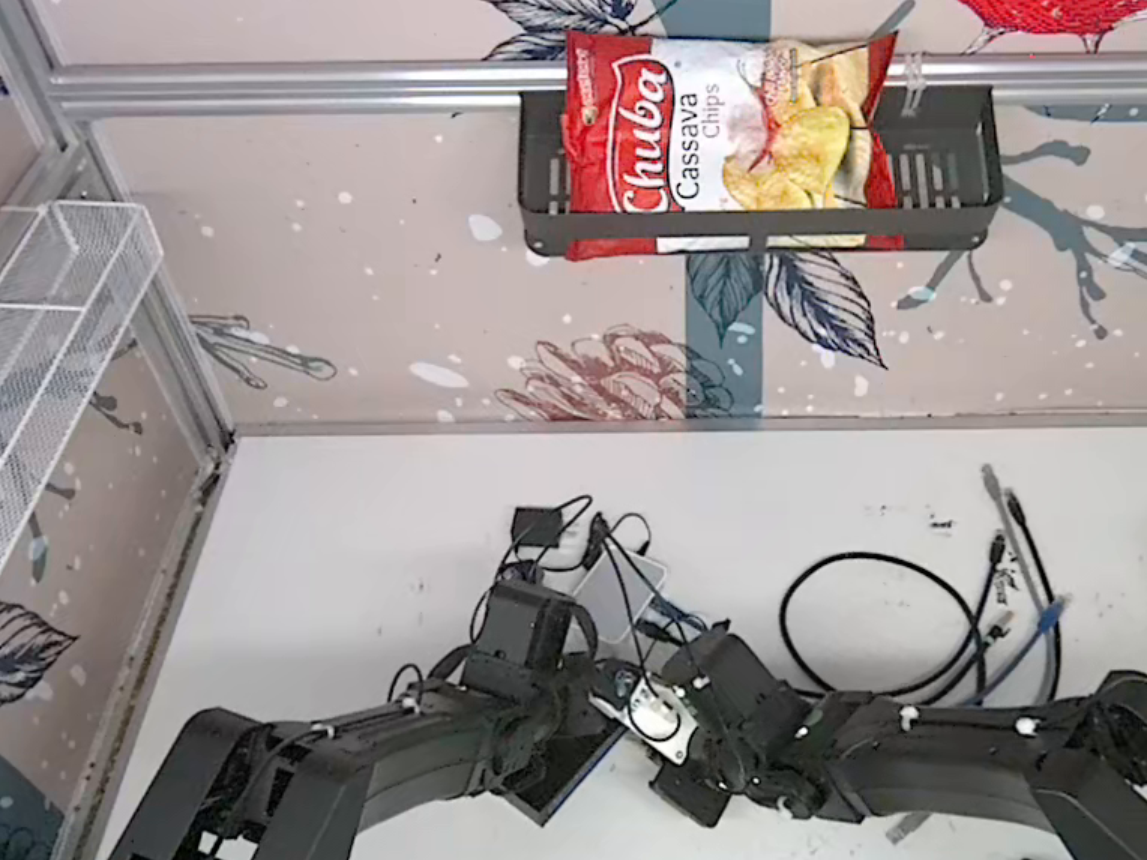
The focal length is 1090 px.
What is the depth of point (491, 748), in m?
0.71
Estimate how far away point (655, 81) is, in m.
0.89
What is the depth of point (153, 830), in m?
0.50
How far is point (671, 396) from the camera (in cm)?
128.0
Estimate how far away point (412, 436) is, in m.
1.27
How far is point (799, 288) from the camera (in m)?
1.18
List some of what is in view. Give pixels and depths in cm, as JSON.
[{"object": "red cassava chips bag", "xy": [676, 146], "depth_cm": 91.3}]
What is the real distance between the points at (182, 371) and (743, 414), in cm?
63.0
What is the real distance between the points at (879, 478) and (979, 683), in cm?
28.2
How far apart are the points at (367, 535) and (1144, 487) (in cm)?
84.9
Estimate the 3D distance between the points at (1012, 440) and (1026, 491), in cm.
12.3
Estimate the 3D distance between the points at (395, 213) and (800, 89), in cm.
44.2
